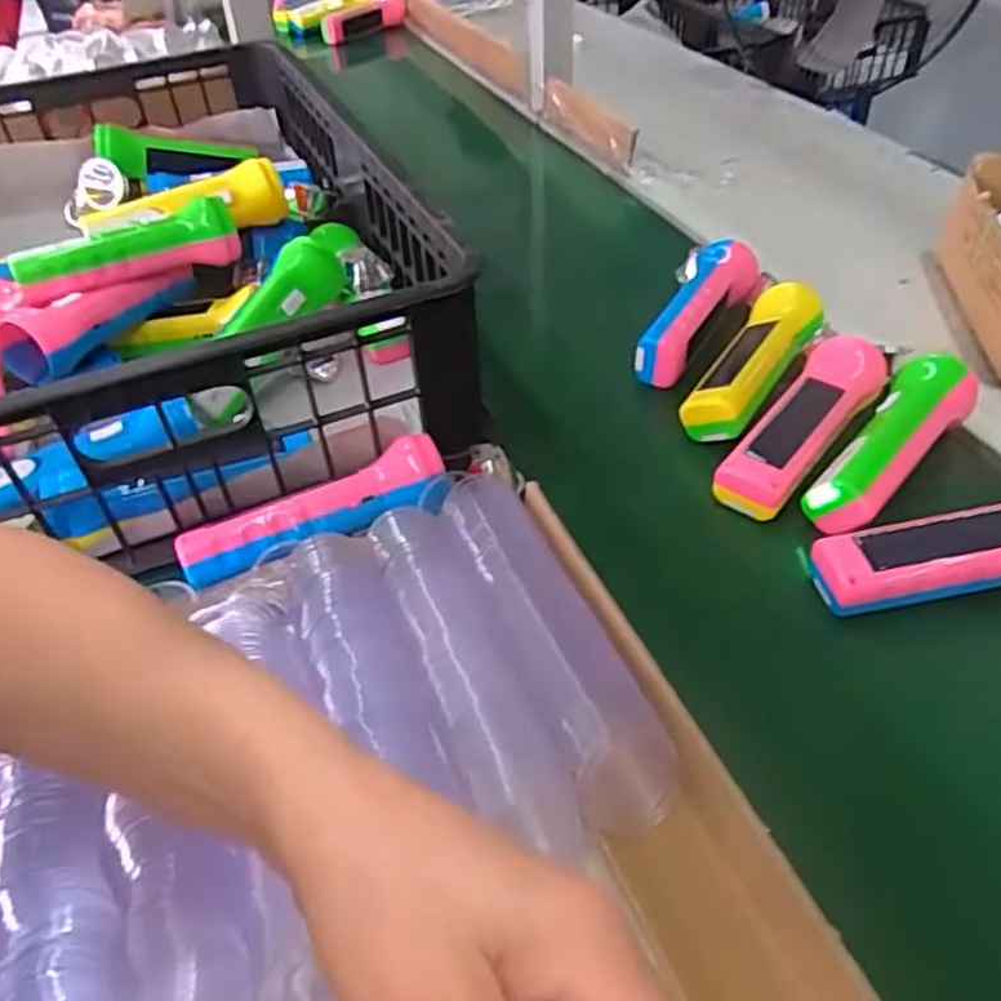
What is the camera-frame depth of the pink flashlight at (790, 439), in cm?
54.8
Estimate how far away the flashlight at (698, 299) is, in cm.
65.1
